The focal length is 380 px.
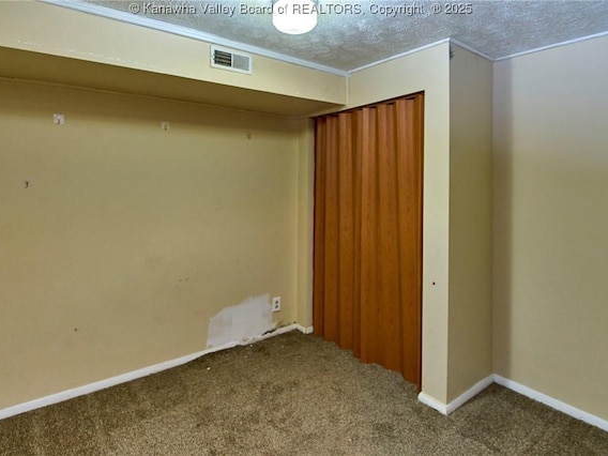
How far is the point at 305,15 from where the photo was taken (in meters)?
1.69

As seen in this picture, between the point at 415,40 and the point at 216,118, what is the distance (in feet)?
5.02

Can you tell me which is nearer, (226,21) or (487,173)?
(226,21)

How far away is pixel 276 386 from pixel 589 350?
1.91 meters

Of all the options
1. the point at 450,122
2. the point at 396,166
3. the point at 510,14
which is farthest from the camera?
the point at 396,166

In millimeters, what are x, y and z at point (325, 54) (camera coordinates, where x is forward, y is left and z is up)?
(2460, -140, 1112)

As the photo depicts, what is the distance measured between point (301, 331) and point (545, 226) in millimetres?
2120

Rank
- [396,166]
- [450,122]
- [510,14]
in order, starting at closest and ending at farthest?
[510,14] < [450,122] < [396,166]

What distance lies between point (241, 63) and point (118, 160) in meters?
1.04

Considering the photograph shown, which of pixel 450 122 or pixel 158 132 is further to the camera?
pixel 158 132

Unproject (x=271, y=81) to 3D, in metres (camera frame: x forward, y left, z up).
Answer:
(2.47, 0.21, 0.94)

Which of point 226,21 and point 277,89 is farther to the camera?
point 277,89

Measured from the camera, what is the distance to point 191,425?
2.18 m

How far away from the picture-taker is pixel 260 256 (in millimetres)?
3317

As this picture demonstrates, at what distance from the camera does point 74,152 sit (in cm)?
239

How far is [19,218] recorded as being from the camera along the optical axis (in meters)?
2.25

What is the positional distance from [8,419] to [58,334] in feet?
1.68

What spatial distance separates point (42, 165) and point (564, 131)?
123 inches

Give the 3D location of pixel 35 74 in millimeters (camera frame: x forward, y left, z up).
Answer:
(2114, 1482, 849)

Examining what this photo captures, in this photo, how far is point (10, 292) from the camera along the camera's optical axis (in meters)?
2.25

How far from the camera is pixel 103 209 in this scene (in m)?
2.52

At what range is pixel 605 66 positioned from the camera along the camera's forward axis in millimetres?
2125

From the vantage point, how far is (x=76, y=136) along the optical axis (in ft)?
7.86
